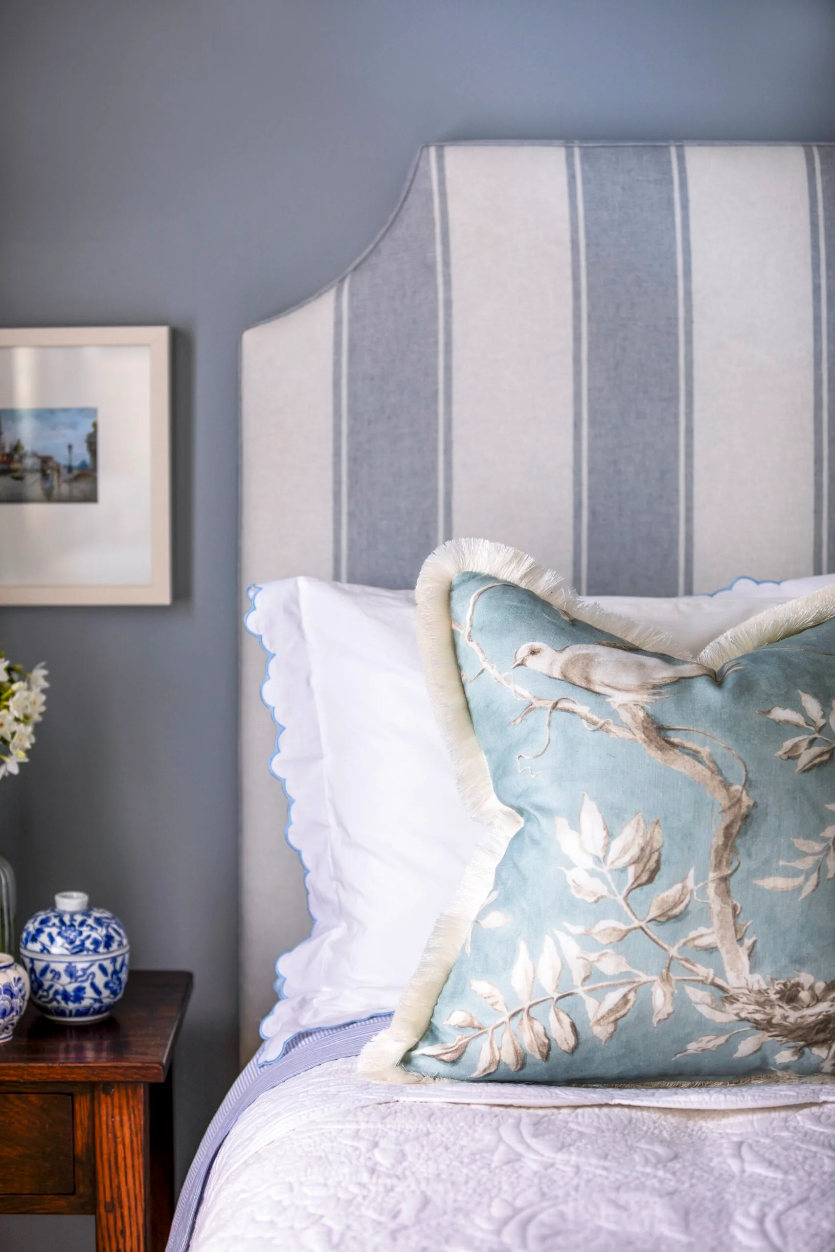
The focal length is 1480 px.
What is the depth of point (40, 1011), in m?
1.653
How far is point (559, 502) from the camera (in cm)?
180.4
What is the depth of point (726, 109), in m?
1.874
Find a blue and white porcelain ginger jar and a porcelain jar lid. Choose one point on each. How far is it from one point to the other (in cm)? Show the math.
Blue and white porcelain ginger jar: at (75, 959), depth ≈ 162.3 cm
Porcelain jar lid: at (73, 930), depth ≈ 163.6 cm
Offset across the image ≈ 2.9 cm
Depth offset = 163.6 - 162.3 = 1.3 cm
Distance = √(offset across the image² + depth offset²) = √(2.9² + 1.3²) = 3.2 cm
